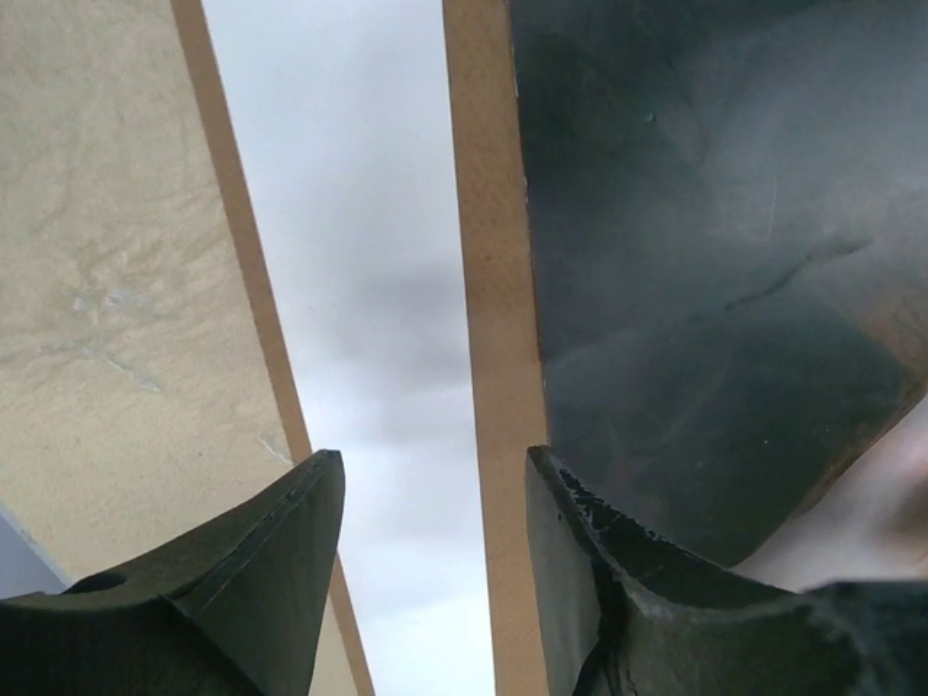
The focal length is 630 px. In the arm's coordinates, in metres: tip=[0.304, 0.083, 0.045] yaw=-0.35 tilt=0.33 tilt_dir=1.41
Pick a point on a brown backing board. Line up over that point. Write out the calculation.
Brown backing board: at (506, 377)
Going straight down, the gripper lands at: (447, 385)
Offset right in the picture ≈ 0.017 m
Offset up in the picture ≈ 0.004 m
Picture right, in the arm's axes = (cos(yaw), sin(yaw)) = (cos(-0.35), sin(-0.35)) = (0.939, -0.343)
Picture up, in the arm's axes = (-sin(yaw), cos(yaw)) = (0.343, 0.939)
Move = offset right × picture right + offset up × picture up = 0.017 × (0.939, -0.343) + 0.004 × (0.343, 0.939) = (0.017, -0.002) m
New position = tip + move = (0.304, 0.083) + (0.017, -0.002) = (0.321, 0.081) m
Distance to move = √(0.017² + (-0.002)²) = 0.017 m
Lined up already (within 0.02 m)? 0.017 < 0.02, so yes
